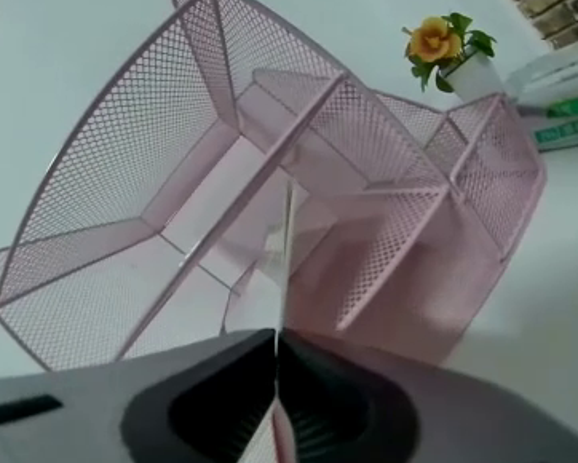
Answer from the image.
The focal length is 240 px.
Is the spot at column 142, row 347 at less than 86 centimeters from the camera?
yes
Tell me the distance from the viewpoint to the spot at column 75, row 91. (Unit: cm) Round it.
Looking through the camera, the spot at column 75, row 91 is about 37 centimeters away.
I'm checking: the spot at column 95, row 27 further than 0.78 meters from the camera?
no
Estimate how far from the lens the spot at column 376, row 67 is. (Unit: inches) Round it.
Seen from the camera, the spot at column 376, row 67 lies at a depth of 17 inches.
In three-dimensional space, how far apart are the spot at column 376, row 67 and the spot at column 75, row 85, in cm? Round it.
Straight-line distance, the spot at column 376, row 67 to the spot at column 75, row 85: 66 centimeters.
